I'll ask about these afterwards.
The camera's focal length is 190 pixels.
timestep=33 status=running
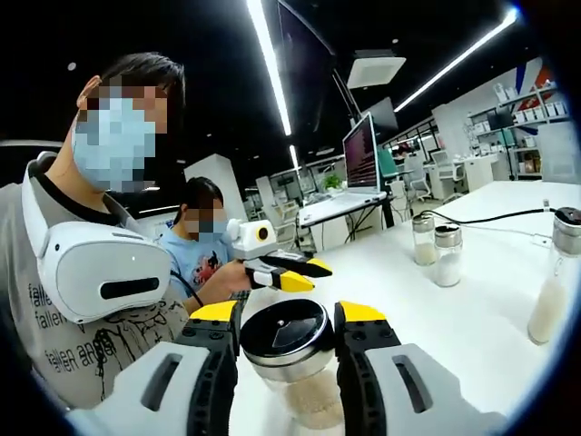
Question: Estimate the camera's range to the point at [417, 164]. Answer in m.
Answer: 2.18

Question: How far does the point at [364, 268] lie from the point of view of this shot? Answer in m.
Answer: 0.38

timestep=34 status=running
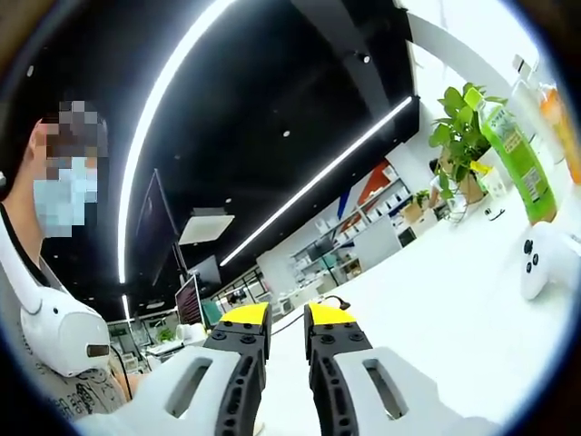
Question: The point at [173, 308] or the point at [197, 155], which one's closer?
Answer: point at [197, 155]

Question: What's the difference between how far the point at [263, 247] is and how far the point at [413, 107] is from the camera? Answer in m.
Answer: 2.50

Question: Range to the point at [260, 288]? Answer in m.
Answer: 5.26

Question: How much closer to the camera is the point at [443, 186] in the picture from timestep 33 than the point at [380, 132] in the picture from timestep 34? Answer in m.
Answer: 1.17

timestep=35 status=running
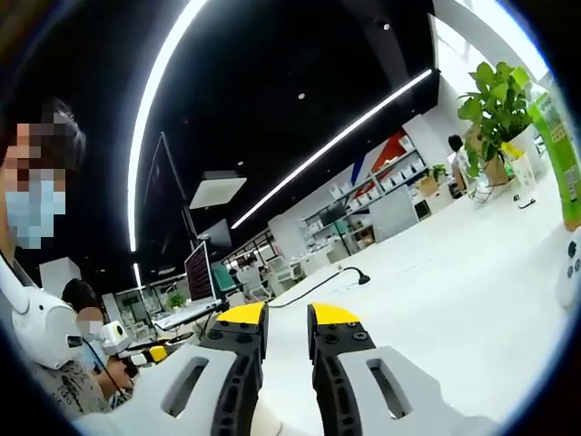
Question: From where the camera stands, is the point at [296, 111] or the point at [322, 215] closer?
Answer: point at [296, 111]

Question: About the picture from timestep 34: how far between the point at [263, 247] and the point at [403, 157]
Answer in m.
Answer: 4.80

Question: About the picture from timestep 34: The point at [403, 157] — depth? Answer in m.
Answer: 4.28

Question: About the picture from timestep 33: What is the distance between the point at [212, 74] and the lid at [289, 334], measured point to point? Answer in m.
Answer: 2.90

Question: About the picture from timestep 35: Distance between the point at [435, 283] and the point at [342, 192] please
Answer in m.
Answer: 5.25

